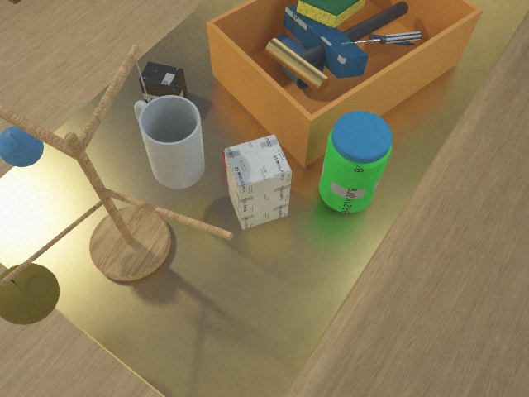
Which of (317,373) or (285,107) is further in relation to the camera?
(317,373)

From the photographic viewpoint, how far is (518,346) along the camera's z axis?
56.28 inches

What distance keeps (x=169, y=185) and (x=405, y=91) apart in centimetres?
44.5

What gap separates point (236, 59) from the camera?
765 millimetres

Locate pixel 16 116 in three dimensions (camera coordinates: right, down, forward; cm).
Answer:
(-26.6, -8.8, 51.1)

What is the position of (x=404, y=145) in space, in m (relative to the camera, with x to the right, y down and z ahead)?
(0.236, -0.088, 0.806)

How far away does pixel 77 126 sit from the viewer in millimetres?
823

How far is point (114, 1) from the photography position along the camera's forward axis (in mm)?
2195

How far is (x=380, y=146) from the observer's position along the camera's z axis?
0.62 metres

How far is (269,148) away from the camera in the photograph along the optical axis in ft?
2.13

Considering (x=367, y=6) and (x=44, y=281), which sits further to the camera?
(x=367, y=6)

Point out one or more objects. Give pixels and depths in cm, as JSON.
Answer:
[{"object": "screwdriver", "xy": [396, 38], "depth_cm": 81.3}, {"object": "jar", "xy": [355, 160], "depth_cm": 62.2}]

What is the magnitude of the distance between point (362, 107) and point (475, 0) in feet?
1.48

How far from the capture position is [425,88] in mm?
869

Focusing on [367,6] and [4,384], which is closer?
[367,6]

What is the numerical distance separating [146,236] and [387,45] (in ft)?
1.90

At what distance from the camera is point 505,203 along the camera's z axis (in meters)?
1.67

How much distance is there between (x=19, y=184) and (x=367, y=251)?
0.56m
